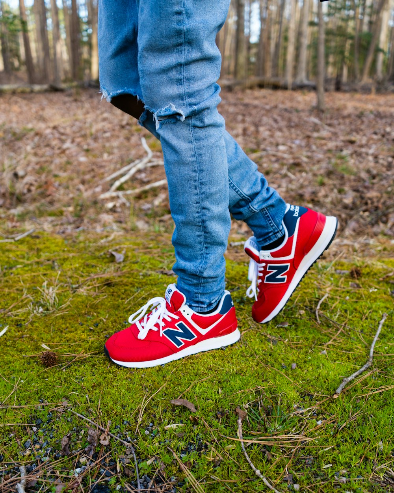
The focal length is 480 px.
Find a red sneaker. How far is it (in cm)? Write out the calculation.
Pixel: (171, 331)
Edge pixels: (104, 348), (235, 315)
Size in pixels = √((235 − 104)² + (348 − 315)²) = 135 px
True size ≈ 27.7 cm
Distance from the camera = focal length × true size ÷ size in pixels = 480 × 27.7 ÷ 135 = 98.5 cm
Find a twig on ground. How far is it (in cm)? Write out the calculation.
Pixel: (368, 362)
Edge pixels: (336, 396), (386, 314)
Size in pixels = √((386 − 336)² + (396 − 314)²) = 96 px
True size ≈ 18.4 cm
Distance from the camera = focal length × true size ÷ size in pixels = 480 × 18.4 ÷ 96 = 92.0 cm
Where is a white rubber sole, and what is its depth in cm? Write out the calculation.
Pixel: (186, 351)
Edge pixels: (116, 364), (240, 336)
Size in pixels = √((240 − 116)² + (364 − 336)²) = 127 px
True size ≈ 26.7 cm
Distance from the camera = focal length × true size ÷ size in pixels = 480 × 26.7 ÷ 127 = 100.9 cm
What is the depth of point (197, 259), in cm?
93.9
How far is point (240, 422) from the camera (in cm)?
83.6
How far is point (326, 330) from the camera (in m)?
1.085
